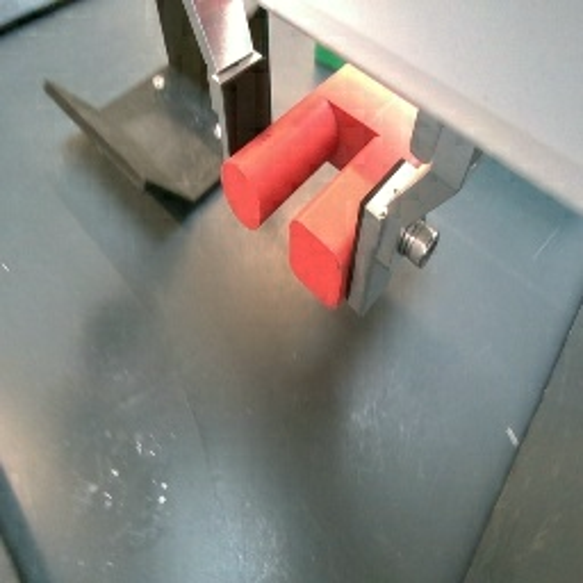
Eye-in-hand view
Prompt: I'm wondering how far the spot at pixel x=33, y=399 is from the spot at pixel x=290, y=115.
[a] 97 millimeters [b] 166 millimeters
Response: b

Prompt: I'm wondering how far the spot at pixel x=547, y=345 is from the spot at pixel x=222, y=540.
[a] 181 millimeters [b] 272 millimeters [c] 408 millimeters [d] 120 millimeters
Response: a

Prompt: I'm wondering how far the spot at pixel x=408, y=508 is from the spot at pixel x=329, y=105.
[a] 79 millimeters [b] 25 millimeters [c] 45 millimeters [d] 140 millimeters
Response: d

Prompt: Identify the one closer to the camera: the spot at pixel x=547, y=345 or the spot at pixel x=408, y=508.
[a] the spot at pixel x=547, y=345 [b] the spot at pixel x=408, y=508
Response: b

